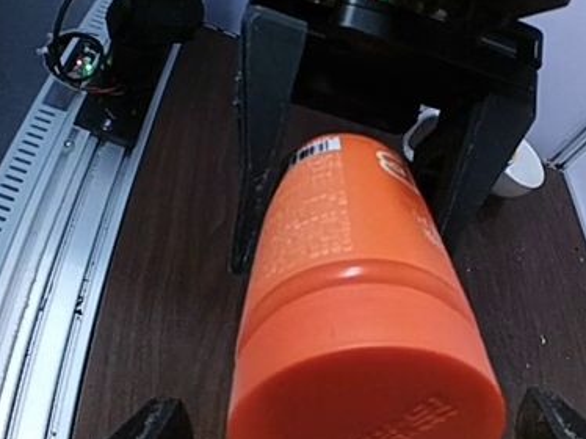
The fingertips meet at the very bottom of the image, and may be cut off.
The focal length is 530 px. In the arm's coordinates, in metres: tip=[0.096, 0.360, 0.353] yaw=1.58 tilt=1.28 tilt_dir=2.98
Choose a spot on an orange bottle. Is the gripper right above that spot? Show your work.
Orange bottle: at (367, 405)
Going straight down, the gripper lands at: (354, 426)
Error right in the image ≈ -0.007 m, after correcting for the viewing angle (in raw pixels, the point is right of the landing spot)
Error up in the image ≈ -0.002 m
Image right, in the arm's axes = (cos(yaw), sin(yaw)) = (cos(1.58), sin(1.58)) = (-0.009, 1.000)
Image up, in the arm's axes = (-sin(yaw), cos(yaw)) = (-1.000, -0.009)
Move = error right × image right + error up × image up = -0.007 × (-0.009, 1.000) + (-0.002) × (-1.000, -0.009) = (0.002, -0.007) m
Goal = tip + move = (0.096, 0.360) + (0.002, -0.007) = (0.098, 0.353) m
Distance to move = √(0.002² + (-0.007)²) = 0.007 m
Lined up (within 0.02 m)? 0.007 < 0.02, so yes
